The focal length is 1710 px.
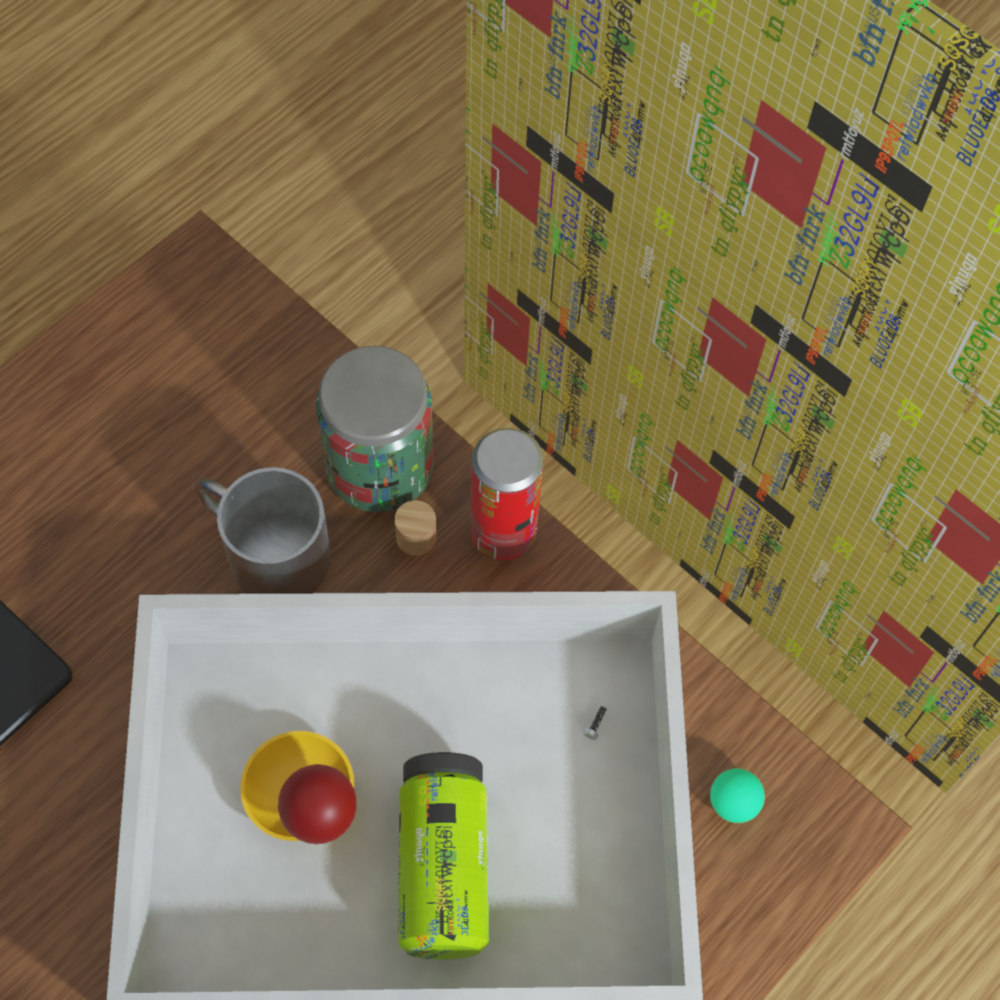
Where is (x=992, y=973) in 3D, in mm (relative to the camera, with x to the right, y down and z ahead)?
(571, 549, 1985)

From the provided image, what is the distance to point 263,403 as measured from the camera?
4.698 ft

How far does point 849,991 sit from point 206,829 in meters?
0.990

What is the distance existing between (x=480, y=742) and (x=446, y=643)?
8.5 centimetres

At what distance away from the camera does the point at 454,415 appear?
2289 mm

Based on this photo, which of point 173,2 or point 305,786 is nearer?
point 305,786

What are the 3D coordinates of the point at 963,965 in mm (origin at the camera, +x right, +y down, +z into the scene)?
(538, 540, 1988)

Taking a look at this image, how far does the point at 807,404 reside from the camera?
1.694 meters

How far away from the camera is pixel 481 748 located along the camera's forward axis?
4.274 ft

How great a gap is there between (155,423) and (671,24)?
1.789 ft

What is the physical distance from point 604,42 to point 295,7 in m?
1.184

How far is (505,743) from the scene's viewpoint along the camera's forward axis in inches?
51.37

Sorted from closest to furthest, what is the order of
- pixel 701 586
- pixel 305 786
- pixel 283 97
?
pixel 305 786 < pixel 701 586 < pixel 283 97

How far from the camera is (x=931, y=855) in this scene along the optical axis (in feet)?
6.704

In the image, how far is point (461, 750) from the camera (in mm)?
1302

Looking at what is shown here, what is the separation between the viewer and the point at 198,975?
4.018 feet

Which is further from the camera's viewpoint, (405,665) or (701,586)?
(701,586)
